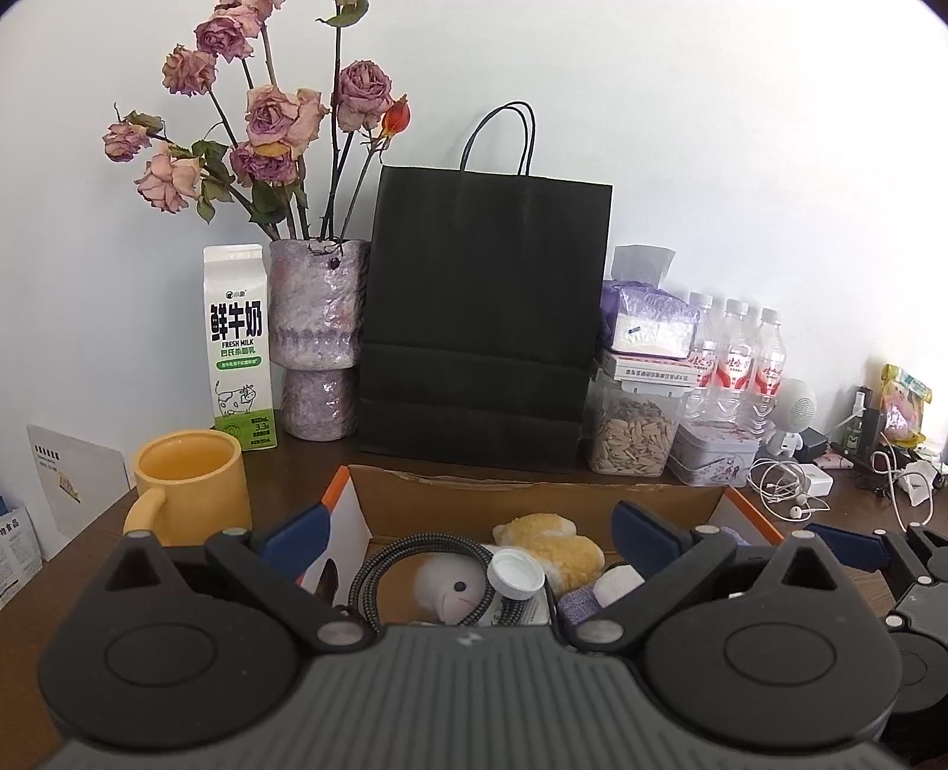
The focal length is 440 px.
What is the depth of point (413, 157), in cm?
51.5
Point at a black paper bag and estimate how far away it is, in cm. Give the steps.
Location: (485, 268)
Endpoints: (368, 271), (599, 293)
Size in pixels = √((599 − 368)² + (293 − 271)²) = 232 px
Physical size ≈ 24.9 cm
Distance from the camera = focal length × physical size ÷ size in pixels = 440 × 24.9 ÷ 232 = 47.2 cm
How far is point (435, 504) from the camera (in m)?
0.337
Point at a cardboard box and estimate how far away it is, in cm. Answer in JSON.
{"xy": [370, 506], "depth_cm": 33.8}
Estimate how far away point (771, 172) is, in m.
0.488
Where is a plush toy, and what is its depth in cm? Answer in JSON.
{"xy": [570, 560], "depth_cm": 25.0}
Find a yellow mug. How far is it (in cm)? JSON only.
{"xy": [182, 512], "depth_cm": 26.4}
